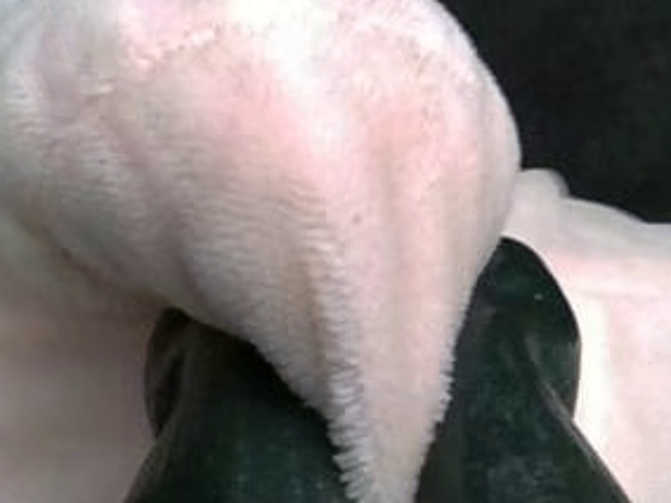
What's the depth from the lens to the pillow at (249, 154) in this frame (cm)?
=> ~6.3 cm.
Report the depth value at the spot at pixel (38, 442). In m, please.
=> ~0.115 m.
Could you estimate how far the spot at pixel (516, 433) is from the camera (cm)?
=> ~6.3 cm.
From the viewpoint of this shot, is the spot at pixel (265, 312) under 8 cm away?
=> Yes.
